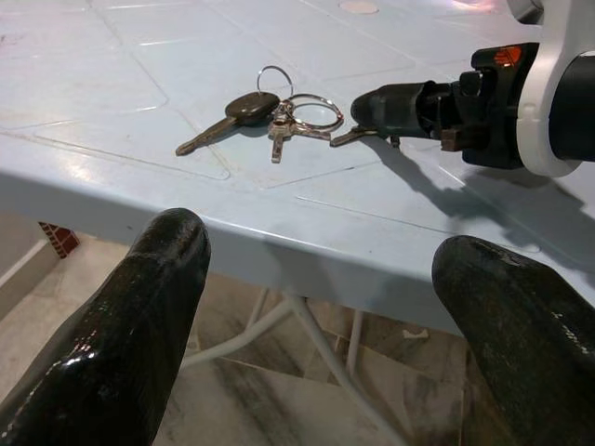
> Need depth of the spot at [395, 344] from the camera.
91.5 centimeters.
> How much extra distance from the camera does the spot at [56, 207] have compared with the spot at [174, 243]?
12.9 centimeters.
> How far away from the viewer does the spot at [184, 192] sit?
20.6 centimeters.
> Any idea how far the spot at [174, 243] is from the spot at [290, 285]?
11.8 centimeters.
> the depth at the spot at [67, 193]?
20.6 centimeters.
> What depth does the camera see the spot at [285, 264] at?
18.6 centimeters.
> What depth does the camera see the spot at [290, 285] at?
19.3 centimeters.
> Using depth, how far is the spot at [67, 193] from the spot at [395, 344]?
85.4 centimeters.
